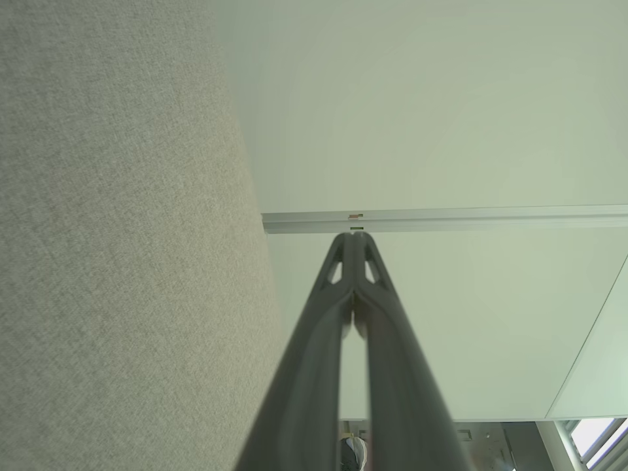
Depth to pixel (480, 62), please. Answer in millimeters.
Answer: 532 mm.
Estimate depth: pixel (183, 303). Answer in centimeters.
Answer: 25.0 cm.
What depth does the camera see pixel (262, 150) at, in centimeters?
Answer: 71.5 cm.
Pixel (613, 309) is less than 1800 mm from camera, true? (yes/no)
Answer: Yes.
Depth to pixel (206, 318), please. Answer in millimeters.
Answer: 282 mm.
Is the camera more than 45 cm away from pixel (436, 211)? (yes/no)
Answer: Yes.
